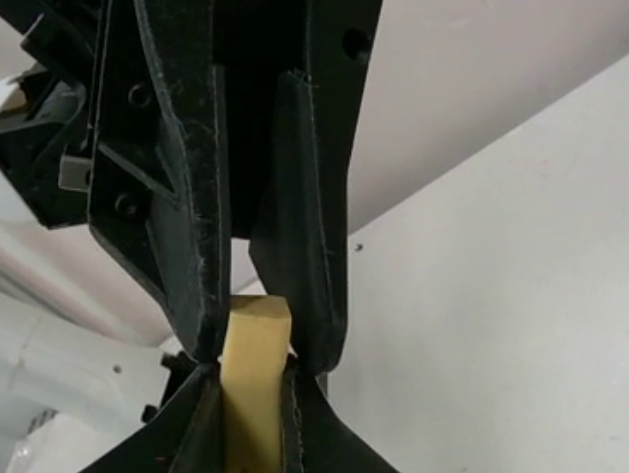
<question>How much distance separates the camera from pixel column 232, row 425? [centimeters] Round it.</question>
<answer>about 12 cm</answer>
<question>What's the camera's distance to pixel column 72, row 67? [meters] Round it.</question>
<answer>about 0.26 m</answer>
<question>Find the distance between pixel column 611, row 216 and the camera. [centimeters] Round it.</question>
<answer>about 51 cm</answer>
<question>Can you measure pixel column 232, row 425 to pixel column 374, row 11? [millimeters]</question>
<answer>about 104 mm</answer>
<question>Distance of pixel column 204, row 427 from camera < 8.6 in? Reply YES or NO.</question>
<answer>YES</answer>
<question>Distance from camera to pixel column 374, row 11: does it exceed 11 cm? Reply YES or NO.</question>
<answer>YES</answer>
